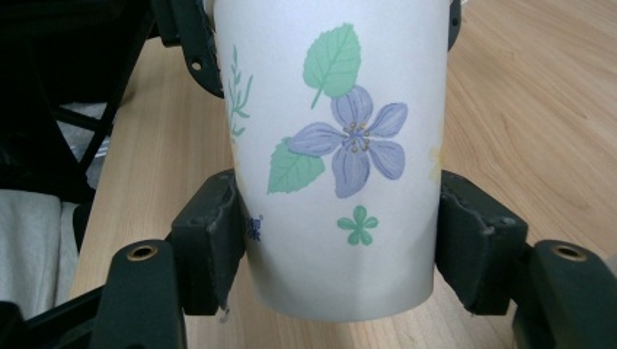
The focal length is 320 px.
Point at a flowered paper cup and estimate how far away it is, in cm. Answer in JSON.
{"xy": [332, 64], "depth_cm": 6.4}
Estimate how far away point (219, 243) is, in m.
0.070
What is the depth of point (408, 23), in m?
0.064
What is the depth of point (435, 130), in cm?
7.4
